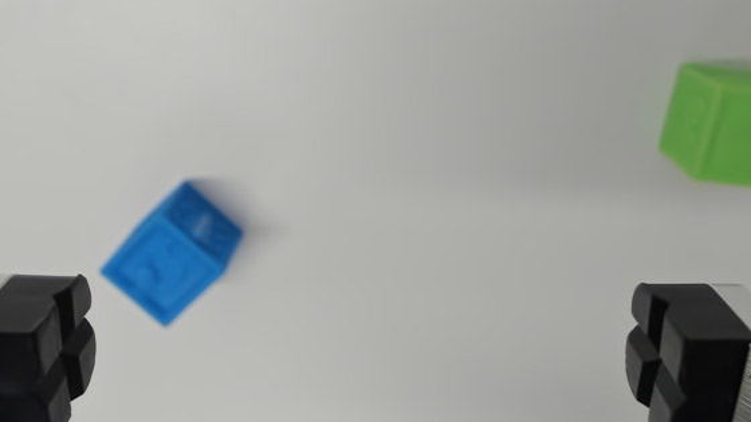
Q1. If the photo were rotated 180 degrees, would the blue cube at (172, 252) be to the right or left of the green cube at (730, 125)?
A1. right

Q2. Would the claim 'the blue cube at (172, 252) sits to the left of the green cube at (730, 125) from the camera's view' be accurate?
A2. yes

